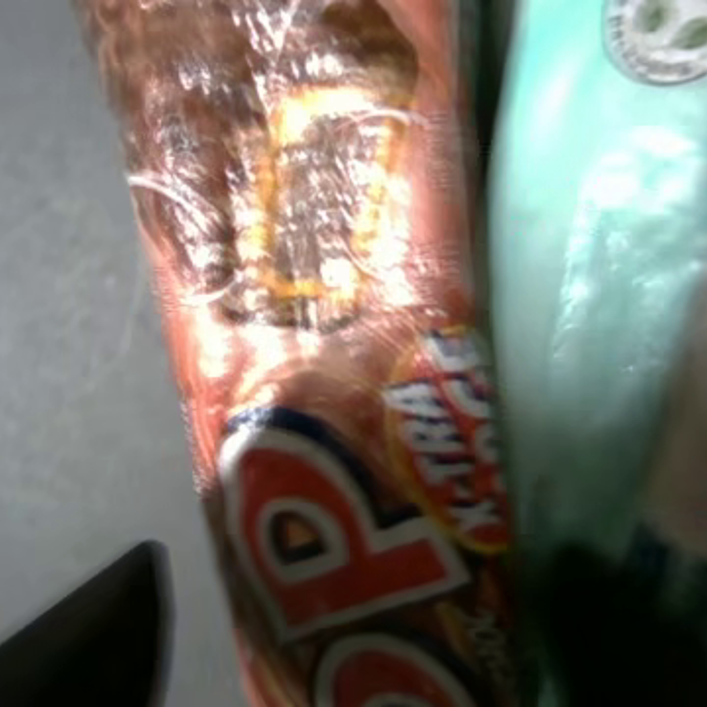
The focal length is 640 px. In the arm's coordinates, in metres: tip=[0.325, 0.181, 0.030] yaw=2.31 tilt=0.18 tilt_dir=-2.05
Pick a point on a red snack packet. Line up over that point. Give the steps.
Red snack packet: at (285, 99)
Going straight down, the gripper lands at: (347, 580)
Gap right in the image ≈ -0.005 m
Gap up in the image ≈ 0.066 m
Image right, in the arm's axes = (cos(yaw), sin(yaw)) = (cos(2.31), sin(2.31)) = (-0.674, 0.739)
Image up, in the arm's axes = (-sin(yaw), cos(yaw)) = (-0.739, -0.674)
Move = gap right × image right + gap up × image up = -0.005 × (-0.674, 0.739) + 0.066 × (-0.739, -0.674) = (-0.045, -0.048) m
New position = tip + move = (0.325, 0.181) + (-0.045, -0.048) = (0.280, 0.133) m
Length of the move = √((-0.045)² + (-0.048)²) = 0.066 m
Lined up to begin with (within 0.02 m)? 0.066 ≥ 0.02, so no
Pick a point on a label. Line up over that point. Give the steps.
Label: at (431, 423)
Going straight down, the gripper lands at: (347, 580)
Gap right in the image ≈ 0.011 m
Gap up in the image ≈ 0.031 m
Image right, in the arm's axes = (cos(yaw), sin(yaw)) = (cos(2.31), sin(2.31)) = (-0.674, 0.739)
Image up, in the arm's axes = (-sin(yaw), cos(yaw)) = (-0.739, -0.674)
Move = gap right × image right + gap up × image up = 0.011 × (-0.674, 0.739) + 0.031 × (-0.739, -0.674) = (-0.030, -0.013) m
New position = tip + move = (0.325, 0.181) + (-0.030, -0.013) = (0.295, 0.168) m
Length of the move = √((-0.030)² + (-0.013)²) = 0.033 m
Lined up to begin with (within 0.02 m)? 0.033 ≥ 0.02, so no
